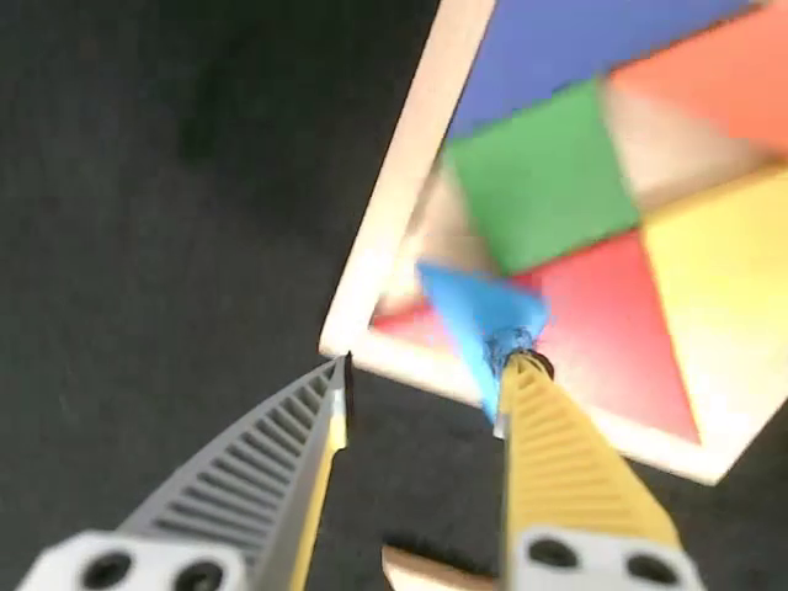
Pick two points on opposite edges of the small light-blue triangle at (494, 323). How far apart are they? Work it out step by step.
True size ~ 2.5 cm
Endpoints: (453, 344), (543, 298)
Size in pixels = sqrt((543 - 453)**2 + (344 - 298)**2) = 101 px
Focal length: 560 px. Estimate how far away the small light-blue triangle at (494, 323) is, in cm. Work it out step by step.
Distance from the camera = focal length * true size / size in pixels = 560 * 2.5 / 101 = 13.9 cm
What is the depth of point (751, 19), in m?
0.111
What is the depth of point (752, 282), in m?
0.133
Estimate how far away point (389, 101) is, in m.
0.124
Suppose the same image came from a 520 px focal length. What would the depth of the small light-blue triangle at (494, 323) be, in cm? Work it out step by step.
Distance from the camera = focal length * true size / size in pixels = 520 * 2.5 / 101 = 12.9 cm
